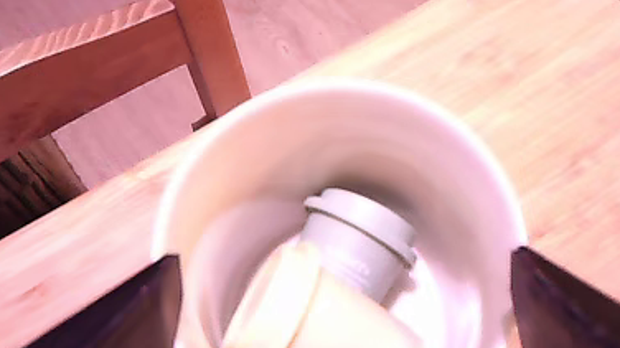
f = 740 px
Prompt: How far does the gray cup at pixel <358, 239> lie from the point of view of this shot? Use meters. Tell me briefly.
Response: Maybe 0.191 m.

